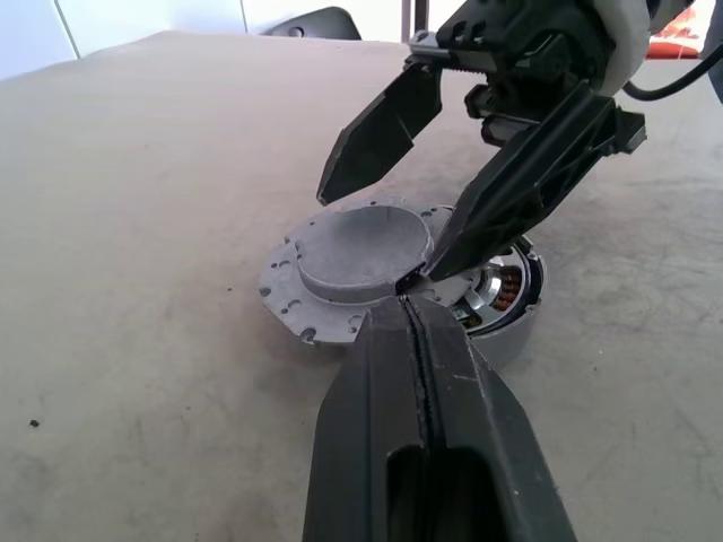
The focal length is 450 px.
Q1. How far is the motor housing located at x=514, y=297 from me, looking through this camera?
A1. 17cm

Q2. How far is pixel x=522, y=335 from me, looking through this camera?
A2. 19cm

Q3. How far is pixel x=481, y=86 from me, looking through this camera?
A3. 19cm

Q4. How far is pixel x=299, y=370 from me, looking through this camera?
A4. 19cm

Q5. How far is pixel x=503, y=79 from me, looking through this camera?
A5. 16cm

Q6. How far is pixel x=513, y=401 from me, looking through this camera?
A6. 6cm

